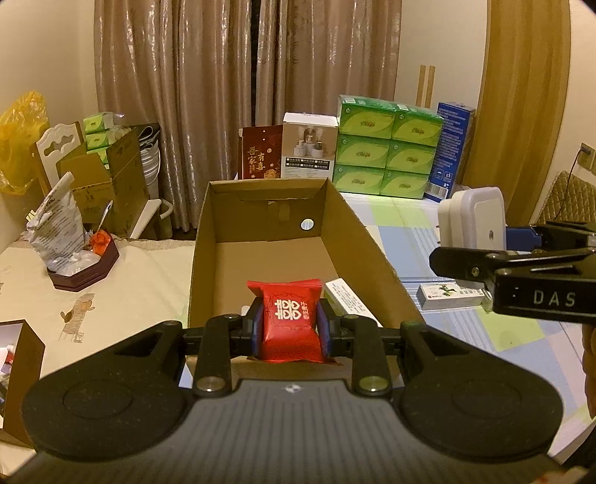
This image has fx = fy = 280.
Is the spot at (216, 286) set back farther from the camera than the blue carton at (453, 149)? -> No
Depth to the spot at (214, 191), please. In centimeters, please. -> Somewhere near 45.6 centimeters.
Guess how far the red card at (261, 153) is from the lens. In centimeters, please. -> Somewhere near 65.1 centimeters.
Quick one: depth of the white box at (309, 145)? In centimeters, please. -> The white box at (309, 145) sits about 64.7 centimeters away.
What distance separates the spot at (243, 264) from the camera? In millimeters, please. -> Estimated at 479 millimeters.
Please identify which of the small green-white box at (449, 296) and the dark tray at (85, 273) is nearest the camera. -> The closer one is the small green-white box.
